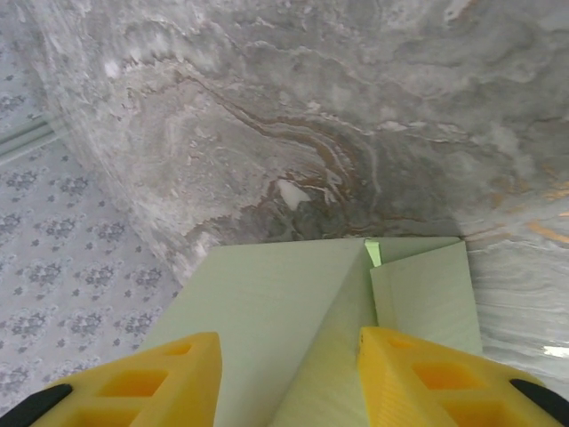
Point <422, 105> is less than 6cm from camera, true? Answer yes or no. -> no
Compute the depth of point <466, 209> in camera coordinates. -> Point <466, 209> sits about 11.0cm away.
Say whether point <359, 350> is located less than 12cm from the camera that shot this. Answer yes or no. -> yes
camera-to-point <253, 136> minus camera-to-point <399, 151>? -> 5.6cm more distance.
